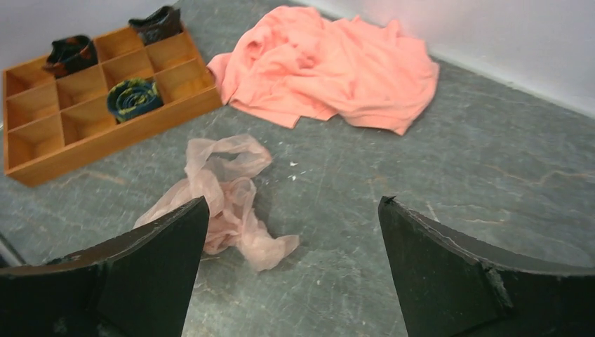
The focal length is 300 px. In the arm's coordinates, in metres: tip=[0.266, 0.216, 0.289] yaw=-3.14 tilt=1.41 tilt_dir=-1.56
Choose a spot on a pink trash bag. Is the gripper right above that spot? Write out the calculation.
Pink trash bag: pixel (242, 234)
Spot straight below the gripper: (307, 291)
Offset right in the image ≈ -0.076 m
Offset up in the image ≈ 0.055 m
Image right, in the arm's axes = (cos(yaw), sin(yaw)) = (cos(-3.14), sin(-3.14)) = (-1.000, -0.002)
Image up, in the arm's axes = (-sin(yaw), cos(yaw)) = (0.002, -1.000)
Move = offset right × image right + offset up × image up = -0.076 × (-1.000, -0.002) + 0.055 × (0.002, -1.000) = (0.076, -0.055) m
Target = tip + move = (0.266, 0.216) + (0.076, -0.055) = (0.342, 0.161) m
Length of the move = √(0.076² + (-0.055)²) = 0.094 m
Lined up (within 0.02 m)? 0.094 ≥ 0.02, so no
